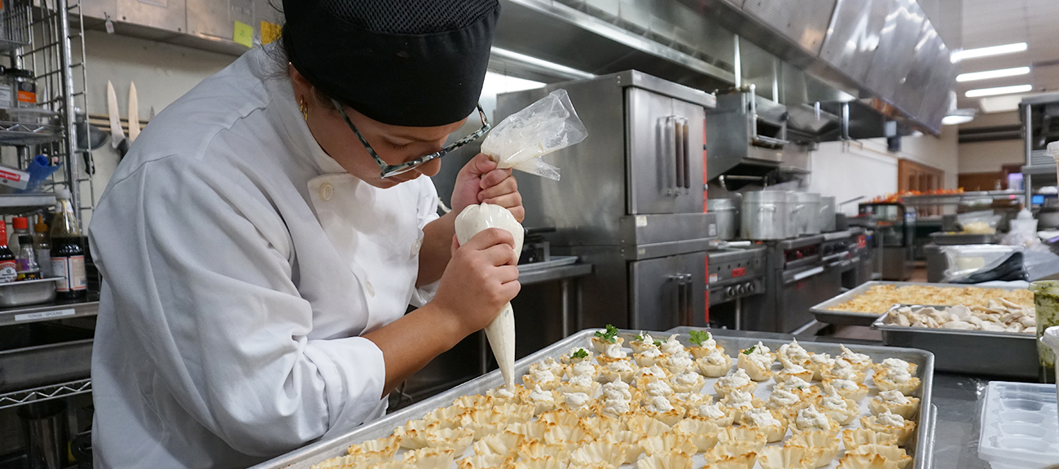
the sauce bottle at (68, 250) breadth: 0.2 ft
the eyeglasses long side: 0.5 ft
length of the sauce bottle at (68, 250): 0.8 ft
